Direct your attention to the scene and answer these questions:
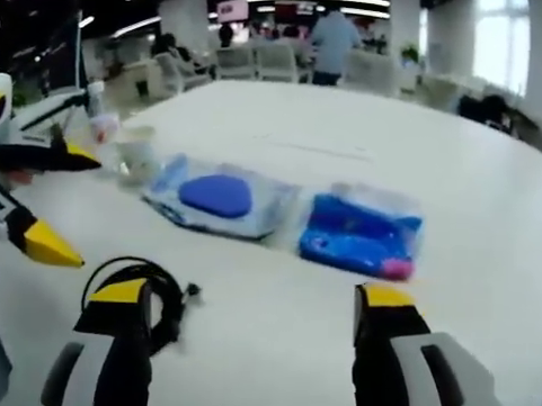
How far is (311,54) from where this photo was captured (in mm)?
2406

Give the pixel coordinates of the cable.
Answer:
(168, 295)

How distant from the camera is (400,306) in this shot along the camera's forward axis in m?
0.08

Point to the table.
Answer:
[463, 177]

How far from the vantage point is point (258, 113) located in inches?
24.55

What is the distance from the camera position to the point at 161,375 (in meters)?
0.15

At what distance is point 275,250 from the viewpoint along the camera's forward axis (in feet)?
0.86

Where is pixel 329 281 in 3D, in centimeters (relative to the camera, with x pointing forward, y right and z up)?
(22.9, 6.0, -8.0)

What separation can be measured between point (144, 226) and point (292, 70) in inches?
95.94

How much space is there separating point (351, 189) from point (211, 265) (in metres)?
0.17

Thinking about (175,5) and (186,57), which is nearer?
(186,57)

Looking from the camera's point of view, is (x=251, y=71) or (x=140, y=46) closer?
(x=251, y=71)

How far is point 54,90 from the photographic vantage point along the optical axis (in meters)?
0.50

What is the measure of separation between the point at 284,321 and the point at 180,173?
0.27 meters

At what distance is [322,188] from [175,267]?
231 millimetres

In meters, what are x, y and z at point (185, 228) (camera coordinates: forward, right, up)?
(0.284, -0.106, -0.034)

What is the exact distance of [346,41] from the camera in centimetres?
198.4

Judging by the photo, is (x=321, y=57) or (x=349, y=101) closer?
(x=349, y=101)

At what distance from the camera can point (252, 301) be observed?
21.2 centimetres
